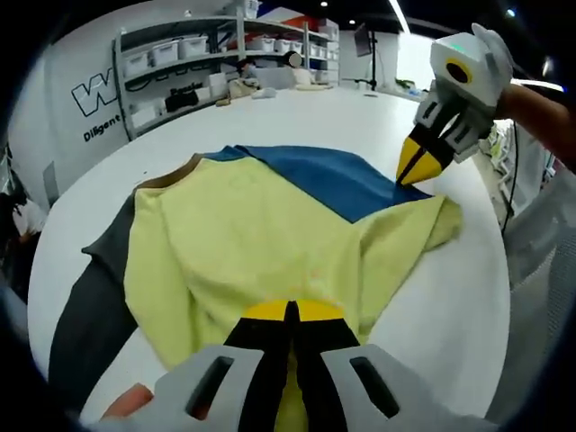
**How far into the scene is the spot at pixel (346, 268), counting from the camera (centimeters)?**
Estimated at 12.7 cm.

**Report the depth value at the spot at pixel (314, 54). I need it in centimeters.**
The camera is 277.5 cm from the spot at pixel (314, 54).

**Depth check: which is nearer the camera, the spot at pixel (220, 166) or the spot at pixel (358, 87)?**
It's the spot at pixel (220, 166).

